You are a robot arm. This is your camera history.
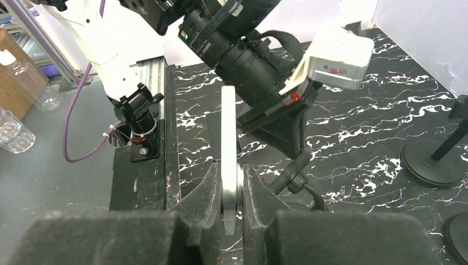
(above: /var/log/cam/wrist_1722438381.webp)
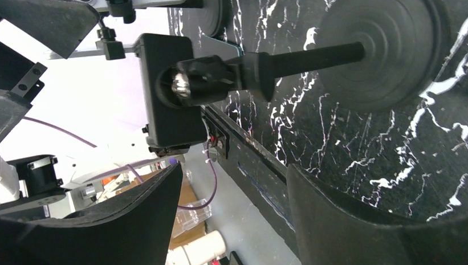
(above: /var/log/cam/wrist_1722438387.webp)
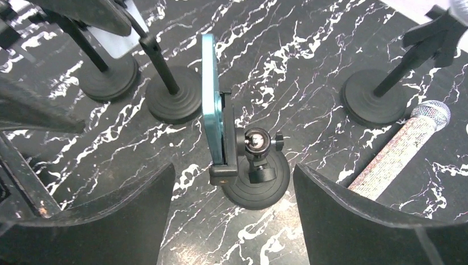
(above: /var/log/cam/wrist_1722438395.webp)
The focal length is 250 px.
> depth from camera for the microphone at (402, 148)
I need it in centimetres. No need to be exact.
36 centimetres
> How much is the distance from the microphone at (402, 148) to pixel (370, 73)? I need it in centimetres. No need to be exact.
15 centimetres
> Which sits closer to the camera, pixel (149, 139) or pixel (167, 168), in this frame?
Pixel (167, 168)
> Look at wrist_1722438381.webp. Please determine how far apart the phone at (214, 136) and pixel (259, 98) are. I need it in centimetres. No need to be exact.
37 centimetres
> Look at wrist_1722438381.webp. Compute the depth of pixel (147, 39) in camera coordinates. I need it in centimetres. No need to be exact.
80 centimetres
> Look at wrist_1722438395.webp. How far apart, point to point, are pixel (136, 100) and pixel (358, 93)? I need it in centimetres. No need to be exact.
39 centimetres
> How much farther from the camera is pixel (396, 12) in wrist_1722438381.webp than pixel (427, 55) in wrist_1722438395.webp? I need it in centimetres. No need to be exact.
51 centimetres
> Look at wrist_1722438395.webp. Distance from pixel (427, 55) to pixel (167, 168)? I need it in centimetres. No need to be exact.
28 centimetres
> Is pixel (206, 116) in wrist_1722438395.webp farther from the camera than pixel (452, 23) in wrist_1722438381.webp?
Nope
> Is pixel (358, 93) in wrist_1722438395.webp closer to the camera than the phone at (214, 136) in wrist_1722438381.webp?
Yep
